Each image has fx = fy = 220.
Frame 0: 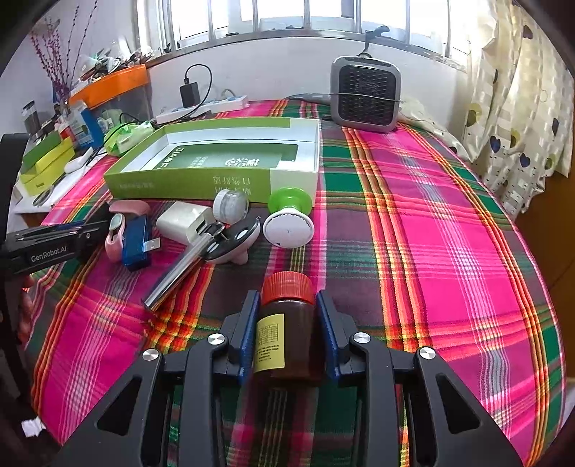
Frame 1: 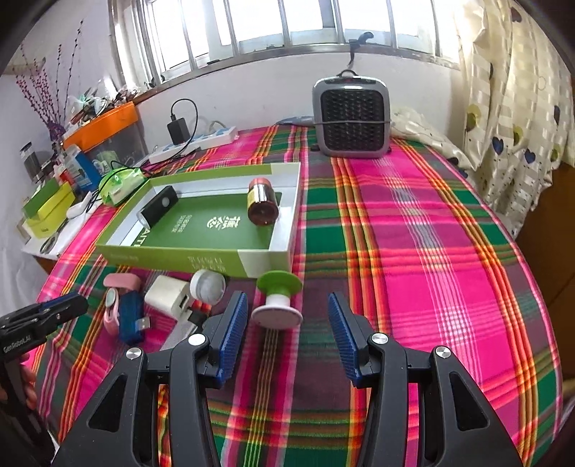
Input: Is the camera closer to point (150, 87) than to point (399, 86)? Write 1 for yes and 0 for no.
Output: 0
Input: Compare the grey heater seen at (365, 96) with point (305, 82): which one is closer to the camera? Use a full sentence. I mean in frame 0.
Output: When the grey heater seen at (365, 96) and point (305, 82) are compared by distance to the camera, the closer is the grey heater seen at (365, 96).
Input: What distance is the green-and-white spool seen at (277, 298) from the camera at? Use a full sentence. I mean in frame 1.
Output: In camera coordinates, the green-and-white spool seen at (277, 298) has a depth of 131 mm.
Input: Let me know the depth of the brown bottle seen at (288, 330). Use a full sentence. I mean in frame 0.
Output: The distance from the camera to the brown bottle seen at (288, 330) comes out to 86 mm.
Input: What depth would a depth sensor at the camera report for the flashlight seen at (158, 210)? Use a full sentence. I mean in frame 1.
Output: The estimated depth of the flashlight seen at (158, 210) from the camera is 257 mm.
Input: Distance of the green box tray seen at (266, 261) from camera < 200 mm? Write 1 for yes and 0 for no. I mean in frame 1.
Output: 1
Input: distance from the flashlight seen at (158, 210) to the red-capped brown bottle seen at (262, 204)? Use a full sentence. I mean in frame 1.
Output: The distance of the flashlight seen at (158, 210) from the red-capped brown bottle seen at (262, 204) is about 154 mm.
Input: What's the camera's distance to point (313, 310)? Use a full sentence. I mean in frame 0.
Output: Point (313, 310) sits 98 mm from the camera.
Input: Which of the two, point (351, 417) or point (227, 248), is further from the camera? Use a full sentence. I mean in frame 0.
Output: Out of point (351, 417) and point (227, 248), the one further from the camera is point (227, 248).
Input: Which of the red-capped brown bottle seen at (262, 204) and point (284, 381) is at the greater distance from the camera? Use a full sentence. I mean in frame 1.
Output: As for the red-capped brown bottle seen at (262, 204) and point (284, 381), the farther away is the red-capped brown bottle seen at (262, 204).
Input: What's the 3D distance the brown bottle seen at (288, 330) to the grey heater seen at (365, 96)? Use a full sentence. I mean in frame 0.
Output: The vector from the brown bottle seen at (288, 330) to the grey heater seen at (365, 96) has a length of 346 mm.
